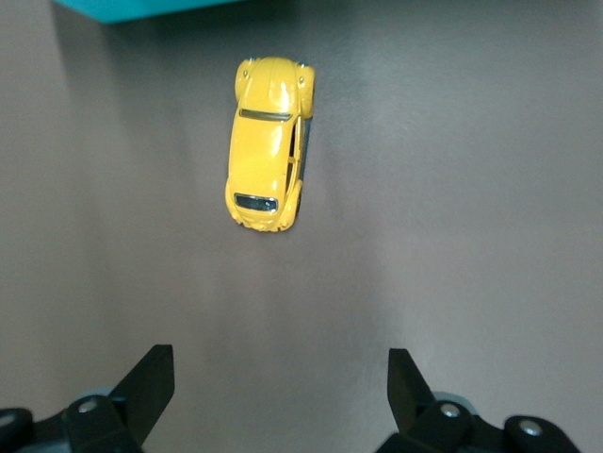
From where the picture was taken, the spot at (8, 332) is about 28.0 centimetres away.
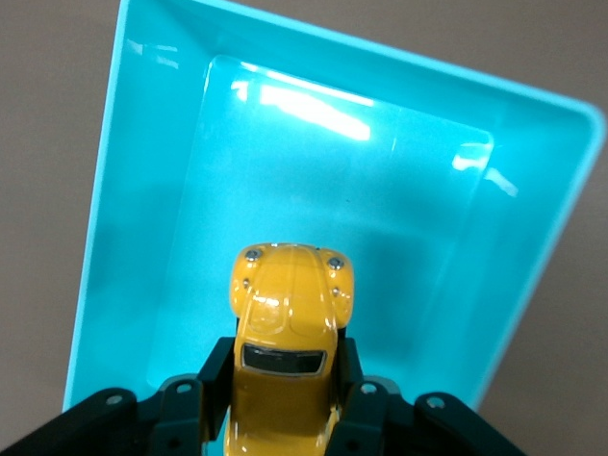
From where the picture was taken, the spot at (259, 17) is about 17.9 centimetres away.
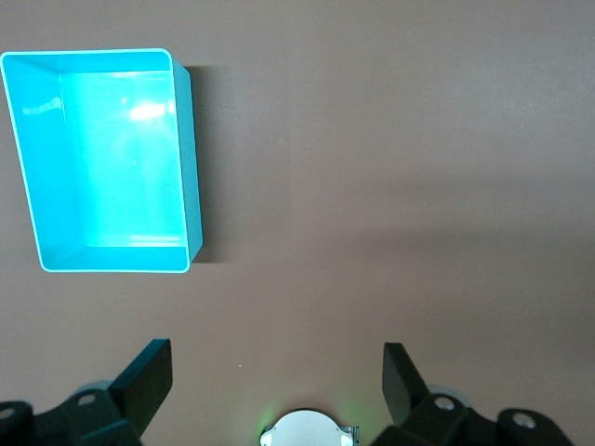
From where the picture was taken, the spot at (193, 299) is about 67.5 centimetres away.
